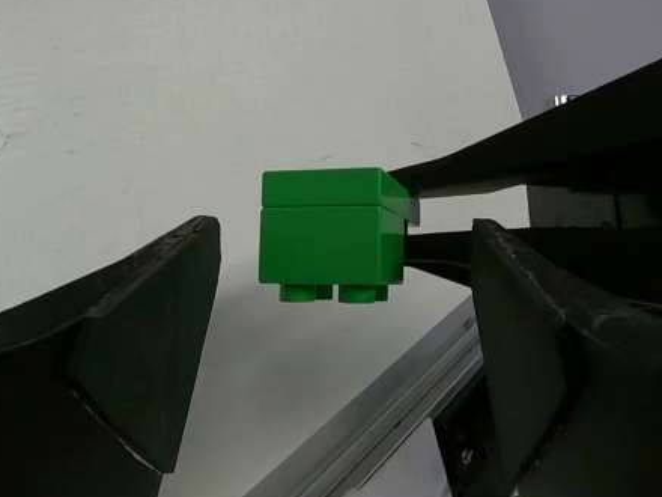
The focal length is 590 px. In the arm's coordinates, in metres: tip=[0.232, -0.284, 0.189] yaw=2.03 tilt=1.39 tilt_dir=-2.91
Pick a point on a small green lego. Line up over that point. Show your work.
Small green lego: at (333, 225)
Going straight down, the gripper lands at: (342, 230)
Offset right in the image ≈ -0.003 m
Offset up in the image ≈ 0.001 m
Image right, in the arm's axes = (cos(yaw), sin(yaw)) = (cos(2.03), sin(2.03)) = (-0.443, 0.896)
Image up, in the arm's axes = (-sin(yaw), cos(yaw)) = (-0.896, -0.443)
Move = offset right × image right + offset up × image up = -0.003 × (-0.443, 0.896) + 0.001 × (-0.896, -0.443) = (0.000, -0.003) m
Goal = tip + move = (0.232, -0.284) + (0.000, -0.003) = (0.232, -0.287) m
Distance to move = √(0.000² + (-0.003)²) = 0.003 m
Already lined up (within 0.02 m)? 0.003 < 0.02, so yes
